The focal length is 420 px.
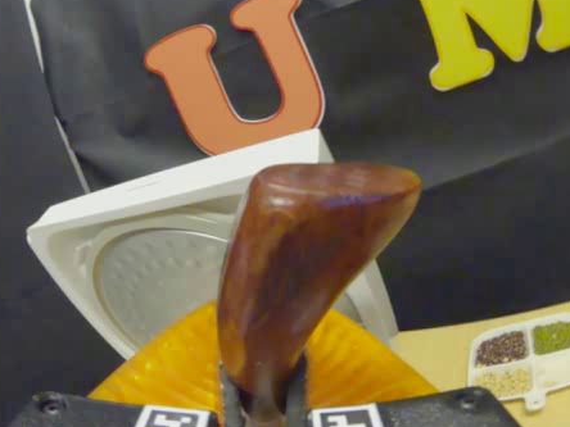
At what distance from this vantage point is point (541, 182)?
1.981 feet

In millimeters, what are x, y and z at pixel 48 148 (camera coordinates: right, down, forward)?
(-492, -135, 752)

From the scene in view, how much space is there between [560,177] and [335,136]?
403 mm

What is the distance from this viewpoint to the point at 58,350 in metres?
0.770

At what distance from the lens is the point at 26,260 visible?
28.27 inches

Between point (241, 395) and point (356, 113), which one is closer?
point (241, 395)

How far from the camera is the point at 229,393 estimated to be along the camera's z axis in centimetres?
9.2

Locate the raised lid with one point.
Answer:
[145,253]

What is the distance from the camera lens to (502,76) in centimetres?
56.8

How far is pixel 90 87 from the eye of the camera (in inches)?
27.71

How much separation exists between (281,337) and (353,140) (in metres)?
0.610

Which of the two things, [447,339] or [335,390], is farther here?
[447,339]

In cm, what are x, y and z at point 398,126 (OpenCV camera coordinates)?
(18.6, -15.4, 64.0)

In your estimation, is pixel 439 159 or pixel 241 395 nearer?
pixel 241 395

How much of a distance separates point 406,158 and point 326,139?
0.452 feet

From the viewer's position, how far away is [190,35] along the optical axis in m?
0.640

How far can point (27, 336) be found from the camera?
0.767m

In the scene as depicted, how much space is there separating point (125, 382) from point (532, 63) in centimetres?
70.4

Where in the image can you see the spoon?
(301,253)
